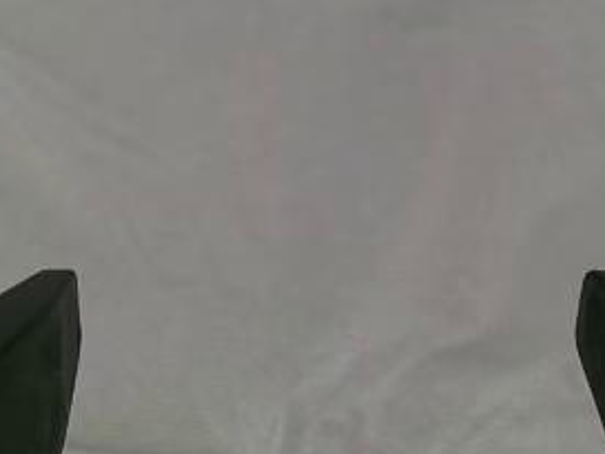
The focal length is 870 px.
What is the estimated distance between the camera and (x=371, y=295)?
0.285 meters

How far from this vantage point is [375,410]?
11.28 inches

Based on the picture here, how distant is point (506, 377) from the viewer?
29.2 centimetres

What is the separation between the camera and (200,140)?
272 millimetres

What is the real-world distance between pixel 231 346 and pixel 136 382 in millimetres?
32

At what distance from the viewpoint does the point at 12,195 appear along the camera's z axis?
0.264 meters

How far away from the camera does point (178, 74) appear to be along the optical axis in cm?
27.0

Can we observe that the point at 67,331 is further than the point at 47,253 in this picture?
No

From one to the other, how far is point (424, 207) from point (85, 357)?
0.118 metres

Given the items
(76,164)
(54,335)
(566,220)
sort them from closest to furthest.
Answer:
(54,335)
(76,164)
(566,220)

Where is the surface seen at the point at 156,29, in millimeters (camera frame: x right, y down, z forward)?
(-46, -62, 268)

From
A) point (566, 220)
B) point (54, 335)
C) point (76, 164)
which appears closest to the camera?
point (54, 335)

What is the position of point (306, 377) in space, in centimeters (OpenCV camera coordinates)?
(0.1, 4.8, 28.3)

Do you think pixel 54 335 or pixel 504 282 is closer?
pixel 54 335

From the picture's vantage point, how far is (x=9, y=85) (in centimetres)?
26.2

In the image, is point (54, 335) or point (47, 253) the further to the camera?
point (47, 253)

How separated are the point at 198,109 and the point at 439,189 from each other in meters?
0.082

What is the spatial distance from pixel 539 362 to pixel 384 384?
0.052 metres

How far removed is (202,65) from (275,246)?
6.2 centimetres

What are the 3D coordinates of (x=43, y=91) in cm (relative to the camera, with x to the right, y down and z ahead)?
(-8.1, -4.2, 26.4)

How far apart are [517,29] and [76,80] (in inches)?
5.66

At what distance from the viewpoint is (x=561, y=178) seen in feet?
0.957

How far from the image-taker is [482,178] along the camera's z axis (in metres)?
0.288
